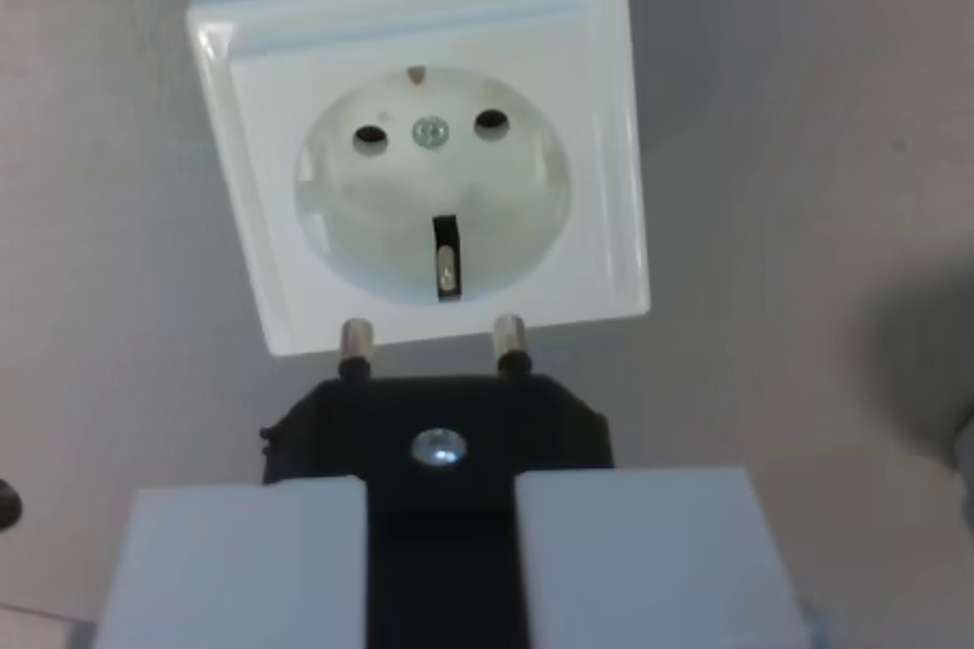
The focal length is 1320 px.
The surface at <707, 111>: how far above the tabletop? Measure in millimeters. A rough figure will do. 0 mm
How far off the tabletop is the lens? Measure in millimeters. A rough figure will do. 211 mm
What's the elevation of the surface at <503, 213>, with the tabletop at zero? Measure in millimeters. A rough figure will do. 38 mm
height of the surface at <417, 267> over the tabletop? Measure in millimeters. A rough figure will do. 42 mm
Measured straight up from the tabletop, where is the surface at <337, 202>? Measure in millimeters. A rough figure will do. 39 mm
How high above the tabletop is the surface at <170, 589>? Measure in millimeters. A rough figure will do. 141 mm
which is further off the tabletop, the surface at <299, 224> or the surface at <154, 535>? the surface at <154, 535>
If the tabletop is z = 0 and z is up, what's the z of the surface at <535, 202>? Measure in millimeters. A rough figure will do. 41 mm
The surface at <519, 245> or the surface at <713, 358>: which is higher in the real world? the surface at <519, 245>
